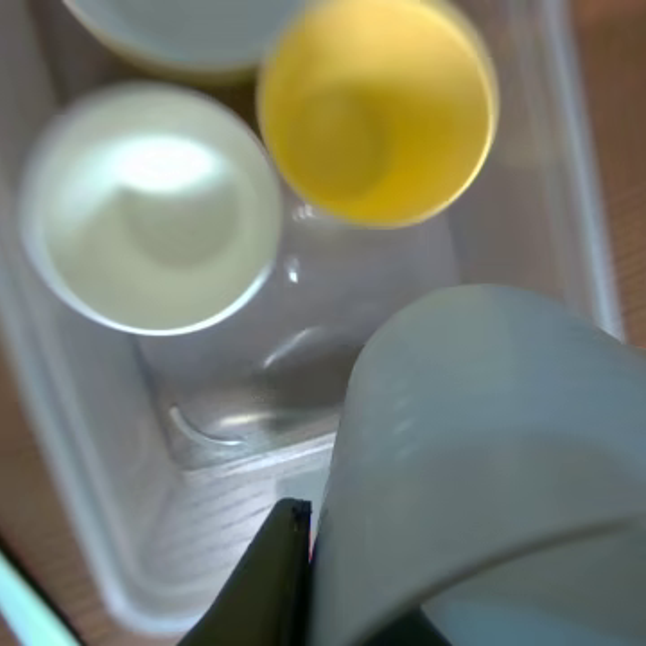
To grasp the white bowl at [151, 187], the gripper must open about 7.6 cm.
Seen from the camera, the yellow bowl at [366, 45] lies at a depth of 20.4 cm.
